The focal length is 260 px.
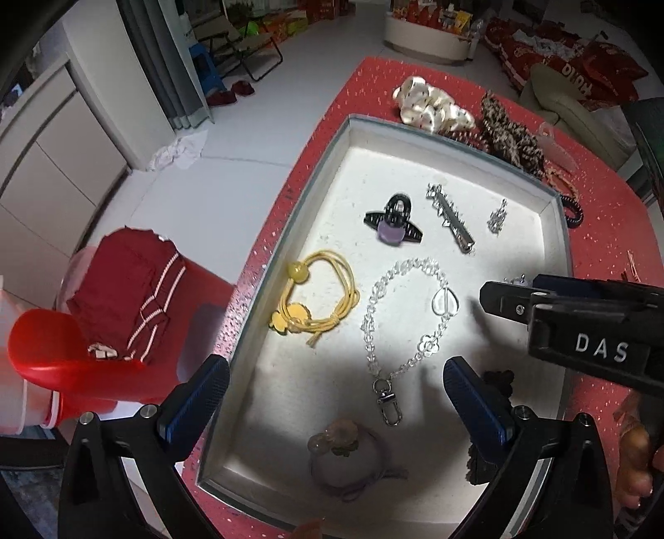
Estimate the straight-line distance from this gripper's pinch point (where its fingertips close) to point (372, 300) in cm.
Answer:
4.7

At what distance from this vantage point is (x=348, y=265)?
0.17 meters

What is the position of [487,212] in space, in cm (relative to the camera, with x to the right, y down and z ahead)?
(13.2, -6.1, 18.6)

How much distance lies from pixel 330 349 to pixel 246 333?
5.2cm

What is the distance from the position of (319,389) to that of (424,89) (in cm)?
27.9

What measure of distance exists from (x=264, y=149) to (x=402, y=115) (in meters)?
0.94

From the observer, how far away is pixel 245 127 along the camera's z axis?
1.04 metres

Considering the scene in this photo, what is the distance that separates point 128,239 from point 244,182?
21.71 inches

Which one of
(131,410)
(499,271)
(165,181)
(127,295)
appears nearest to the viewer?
(499,271)

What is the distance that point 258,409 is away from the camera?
0.14 m

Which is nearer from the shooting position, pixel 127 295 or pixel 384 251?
pixel 384 251

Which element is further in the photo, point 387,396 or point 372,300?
point 372,300

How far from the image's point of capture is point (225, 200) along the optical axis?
886mm

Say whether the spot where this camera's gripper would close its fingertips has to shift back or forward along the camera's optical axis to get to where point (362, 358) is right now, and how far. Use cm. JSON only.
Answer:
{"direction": "forward", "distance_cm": 2.0}

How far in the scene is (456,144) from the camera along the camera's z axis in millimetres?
173

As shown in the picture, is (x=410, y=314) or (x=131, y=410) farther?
(x=131, y=410)

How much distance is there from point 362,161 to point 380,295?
0.12 metres

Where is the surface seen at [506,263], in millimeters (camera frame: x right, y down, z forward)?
(136, -15, 170)

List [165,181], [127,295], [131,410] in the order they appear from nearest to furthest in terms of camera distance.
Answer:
[127,295], [131,410], [165,181]

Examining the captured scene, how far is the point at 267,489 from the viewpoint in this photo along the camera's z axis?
0.398 feet

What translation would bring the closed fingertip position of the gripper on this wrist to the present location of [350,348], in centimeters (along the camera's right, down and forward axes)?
(1.0, 0.5, 2.2)

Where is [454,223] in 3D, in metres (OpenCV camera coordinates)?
(0.091, -0.045, 0.175)

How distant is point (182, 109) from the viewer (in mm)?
933

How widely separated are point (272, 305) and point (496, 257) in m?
0.17

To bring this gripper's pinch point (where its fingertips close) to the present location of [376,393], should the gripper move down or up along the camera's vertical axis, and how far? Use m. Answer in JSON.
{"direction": "down", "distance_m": 0.032}

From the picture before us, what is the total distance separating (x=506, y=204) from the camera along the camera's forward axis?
0.628 ft

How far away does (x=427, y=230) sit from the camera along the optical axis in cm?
18.0
